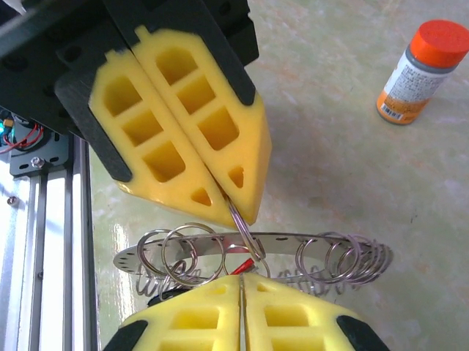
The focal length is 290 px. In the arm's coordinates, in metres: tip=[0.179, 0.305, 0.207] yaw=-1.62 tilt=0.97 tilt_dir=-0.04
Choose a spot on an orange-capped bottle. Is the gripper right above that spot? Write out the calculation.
Orange-capped bottle: at (438, 47)
Going straight down, the gripper lands at: (244, 324)
Offset right in the image ≈ 0.192 m
Offset up in the image ≈ 0.226 m
Image right, in the arm's axes = (cos(yaw), sin(yaw)) = (cos(-1.62), sin(-1.62)) = (-0.049, -0.999)
Image up, in the arm's axes = (-sin(yaw), cos(yaw)) = (0.999, -0.049)
Move = offset right × image right + offset up × image up = 0.192 × (-0.049, -0.999) + 0.226 × (0.999, -0.049) = (0.216, -0.203) m
Target = tip + move = (0.179, 0.305) + (0.216, -0.203) = (0.395, 0.102) m
Distance to move = √(0.216² + (-0.203)²) = 0.296 m
Lined up (within 0.02 m)? 0.296 ≥ 0.02, so no
